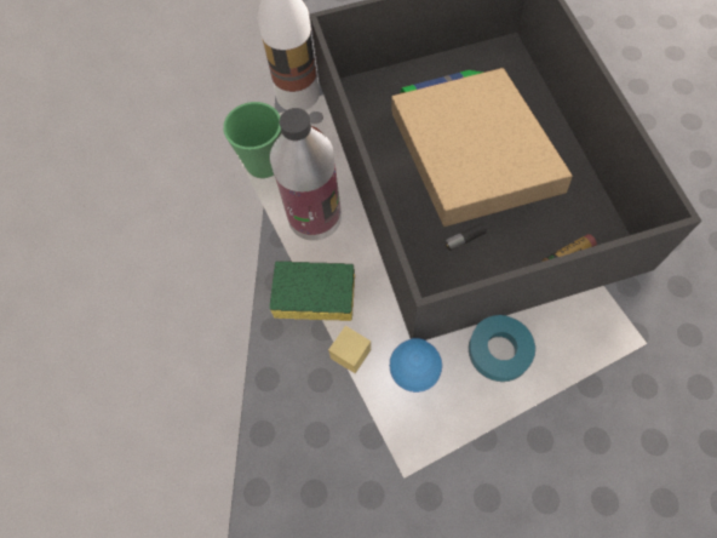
- farthest of the spot at pixel column 142, row 133 and the cup @ column 253, row 132: spot at pixel column 142, row 133
- farthest of the spot at pixel column 526, row 210 and the ball @ column 416, row 365: spot at pixel column 526, row 210
- farthest of the spot at pixel column 483, row 165 and the spot at pixel column 388, row 200: spot at pixel column 388, row 200
